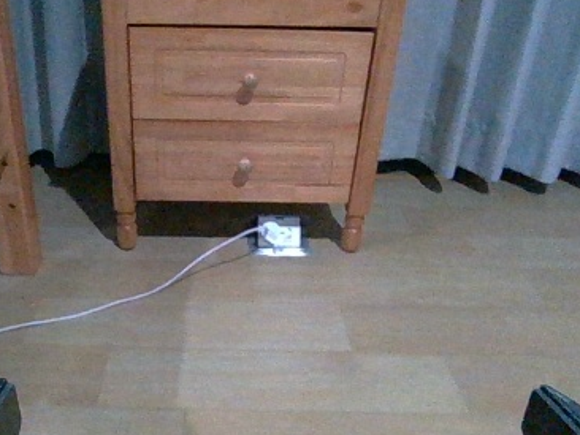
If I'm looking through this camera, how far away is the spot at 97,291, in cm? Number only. 100.5
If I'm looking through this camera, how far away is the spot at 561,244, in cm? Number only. 128.7
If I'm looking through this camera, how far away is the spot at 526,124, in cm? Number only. 145.2
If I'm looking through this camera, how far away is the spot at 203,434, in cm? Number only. 74.8
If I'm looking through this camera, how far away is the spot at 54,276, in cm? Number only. 104.0
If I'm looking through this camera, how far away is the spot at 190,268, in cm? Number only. 109.0
